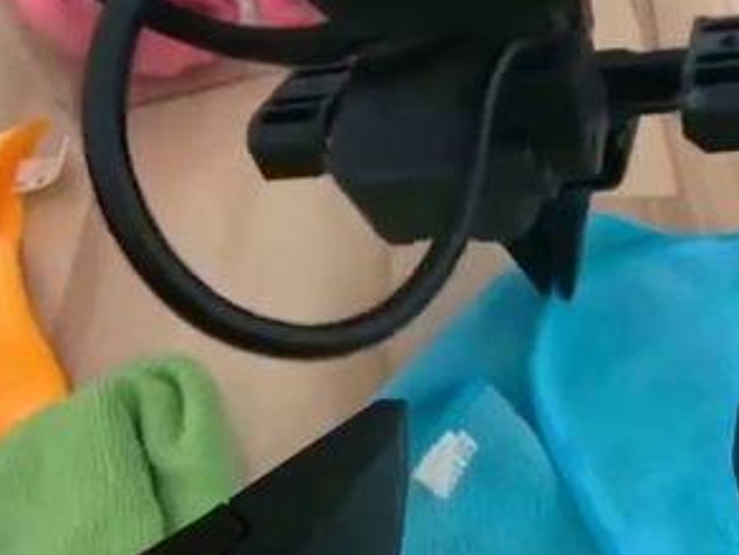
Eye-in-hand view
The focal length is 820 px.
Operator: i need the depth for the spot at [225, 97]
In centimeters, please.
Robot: 43.7 centimetres
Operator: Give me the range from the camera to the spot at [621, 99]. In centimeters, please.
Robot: 23.8 centimetres
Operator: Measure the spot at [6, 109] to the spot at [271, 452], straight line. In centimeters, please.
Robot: 24.5 centimetres
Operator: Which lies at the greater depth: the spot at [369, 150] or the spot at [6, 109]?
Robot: the spot at [6, 109]
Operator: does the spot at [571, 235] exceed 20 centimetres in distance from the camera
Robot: yes
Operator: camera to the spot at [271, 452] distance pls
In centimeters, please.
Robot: 31.1 centimetres
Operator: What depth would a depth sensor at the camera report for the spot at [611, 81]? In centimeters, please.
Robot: 23.8 centimetres
